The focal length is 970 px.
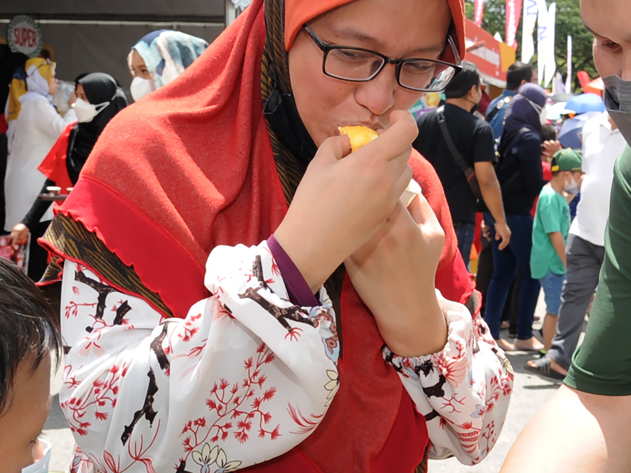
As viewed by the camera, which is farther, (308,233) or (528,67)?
(528,67)

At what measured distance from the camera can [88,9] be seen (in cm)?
1353

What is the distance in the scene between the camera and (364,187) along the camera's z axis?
138cm

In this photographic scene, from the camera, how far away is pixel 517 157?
8.01 meters

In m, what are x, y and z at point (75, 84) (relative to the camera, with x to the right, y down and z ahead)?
(-2.68, -1.70, 11.61)

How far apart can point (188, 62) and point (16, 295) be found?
16.3 feet

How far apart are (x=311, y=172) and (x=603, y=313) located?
2.14ft

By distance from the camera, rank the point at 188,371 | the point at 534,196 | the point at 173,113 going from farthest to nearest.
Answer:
the point at 534,196 → the point at 173,113 → the point at 188,371

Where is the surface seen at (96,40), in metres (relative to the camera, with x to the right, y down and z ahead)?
(-2.93, -2.64, 13.96)

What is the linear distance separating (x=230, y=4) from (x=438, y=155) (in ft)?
10.7

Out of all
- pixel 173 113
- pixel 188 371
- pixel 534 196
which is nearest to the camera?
pixel 188 371

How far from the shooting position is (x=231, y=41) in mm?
1737

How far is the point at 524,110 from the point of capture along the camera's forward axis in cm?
810

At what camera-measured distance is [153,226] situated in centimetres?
146

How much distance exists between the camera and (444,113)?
718cm

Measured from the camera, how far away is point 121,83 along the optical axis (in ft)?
47.9

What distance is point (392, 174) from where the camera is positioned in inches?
55.8

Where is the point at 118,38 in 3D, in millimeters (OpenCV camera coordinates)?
(-2620, -2668, 13882)

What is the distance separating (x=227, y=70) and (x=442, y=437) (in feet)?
2.37

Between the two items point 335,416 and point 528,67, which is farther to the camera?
point 528,67

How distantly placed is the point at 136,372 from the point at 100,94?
17.7 feet

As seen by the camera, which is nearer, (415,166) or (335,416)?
(335,416)

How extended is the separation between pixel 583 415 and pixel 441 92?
638 mm
